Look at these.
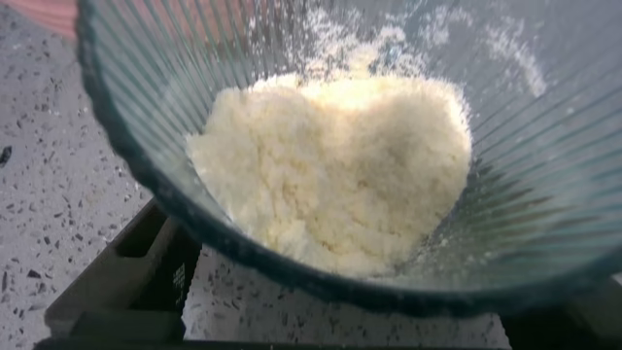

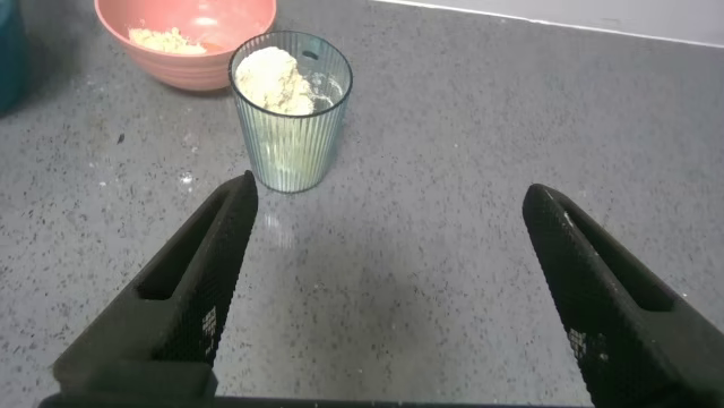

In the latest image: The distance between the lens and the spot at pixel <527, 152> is 40.5 centimetres.
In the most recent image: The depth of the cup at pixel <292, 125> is 24.2 centimetres.
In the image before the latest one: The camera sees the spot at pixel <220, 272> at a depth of 13.0 centimetres.
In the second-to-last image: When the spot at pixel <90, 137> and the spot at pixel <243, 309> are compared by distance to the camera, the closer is the spot at pixel <243, 309>.
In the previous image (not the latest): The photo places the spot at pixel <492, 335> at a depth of 12.8 centimetres.
